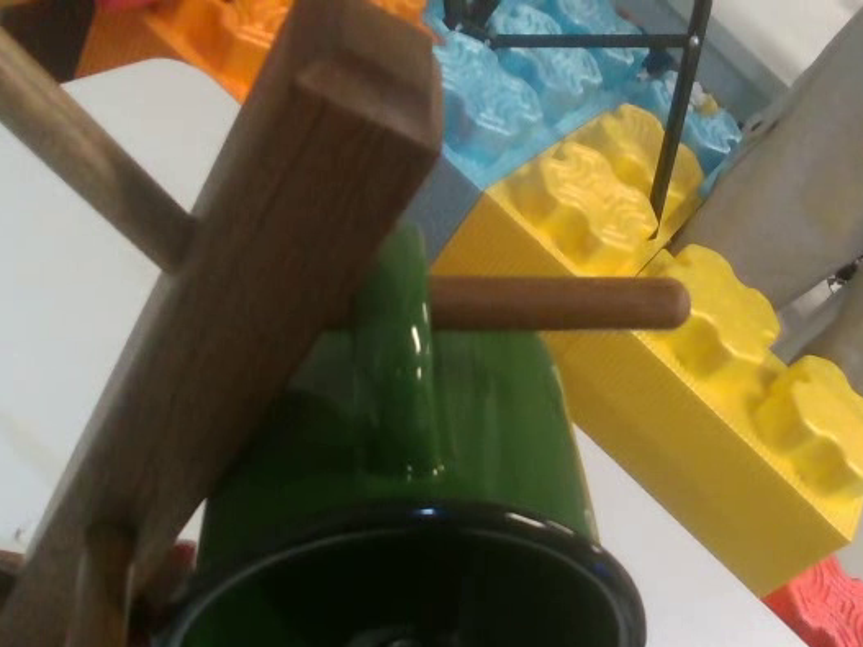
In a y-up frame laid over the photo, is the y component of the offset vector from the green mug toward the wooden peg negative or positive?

Positive

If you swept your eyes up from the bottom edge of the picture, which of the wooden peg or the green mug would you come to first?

The green mug

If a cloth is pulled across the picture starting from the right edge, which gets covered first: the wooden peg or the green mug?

The wooden peg

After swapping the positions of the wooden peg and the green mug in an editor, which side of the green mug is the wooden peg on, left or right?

Left

